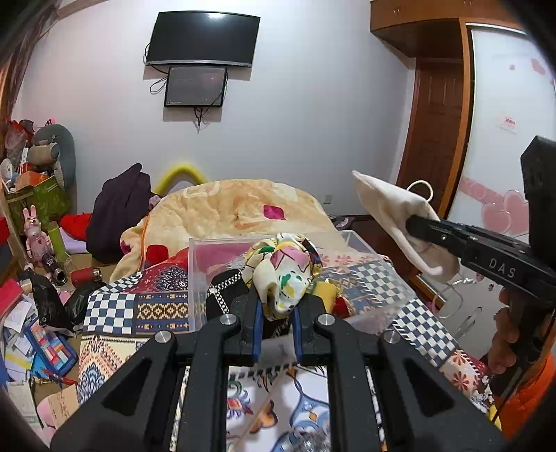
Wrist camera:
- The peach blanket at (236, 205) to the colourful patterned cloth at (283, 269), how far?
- 0.70 meters
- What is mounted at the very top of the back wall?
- It is a black flat-screen TV.
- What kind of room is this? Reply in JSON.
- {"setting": "bedroom"}
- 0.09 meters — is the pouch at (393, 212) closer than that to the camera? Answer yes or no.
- no
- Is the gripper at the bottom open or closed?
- The gripper is open.
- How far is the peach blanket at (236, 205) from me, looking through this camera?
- 0.78 meters
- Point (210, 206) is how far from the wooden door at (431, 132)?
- 2.13 meters
